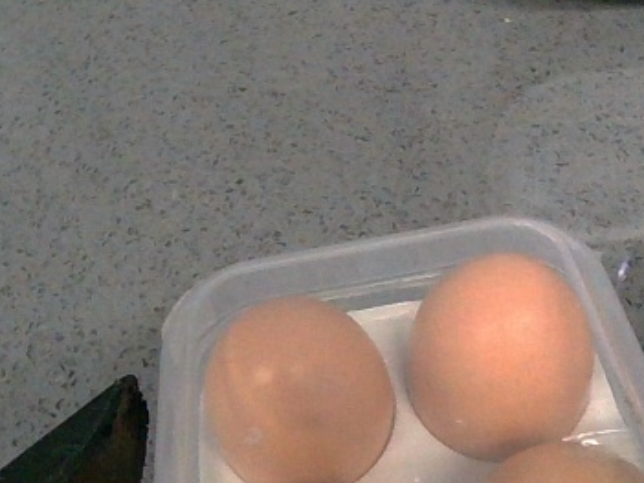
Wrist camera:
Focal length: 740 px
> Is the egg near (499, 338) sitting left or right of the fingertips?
right
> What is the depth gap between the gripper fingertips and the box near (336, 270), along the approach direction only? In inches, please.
2.3in
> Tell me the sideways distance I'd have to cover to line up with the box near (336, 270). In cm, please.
1.7cm left
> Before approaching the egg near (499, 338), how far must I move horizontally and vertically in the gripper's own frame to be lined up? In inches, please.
0.7in right, 0.8in down
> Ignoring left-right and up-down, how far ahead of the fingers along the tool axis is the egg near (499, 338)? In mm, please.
43mm
